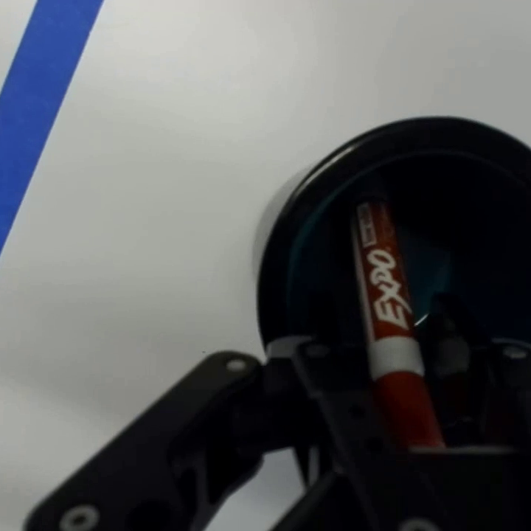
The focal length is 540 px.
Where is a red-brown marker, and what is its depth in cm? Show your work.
Pixel: (400, 391)
Edges: (366, 332), (414, 321)
Span in the image = √((414 - 366)² + (332 - 321)²) = 49 px
Real span ≈ 1.5 cm
Distance = focal length × real span / span in the image = 540 × 1.5 / 49 = 16.5 cm
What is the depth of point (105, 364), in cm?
24.5
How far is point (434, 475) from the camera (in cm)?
8.9
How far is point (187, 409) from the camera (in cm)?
10.4
